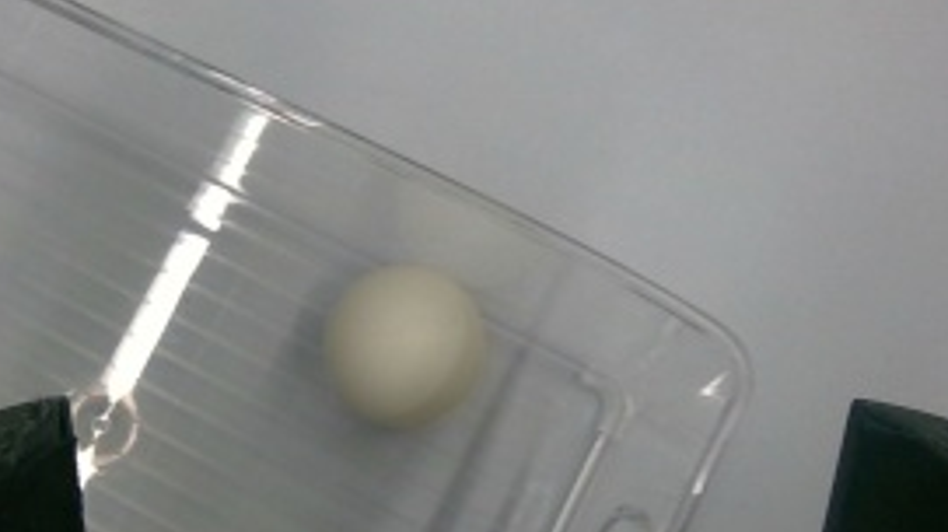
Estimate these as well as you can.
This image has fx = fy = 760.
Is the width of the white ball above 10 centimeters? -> No.
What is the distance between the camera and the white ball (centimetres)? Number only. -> 17.7
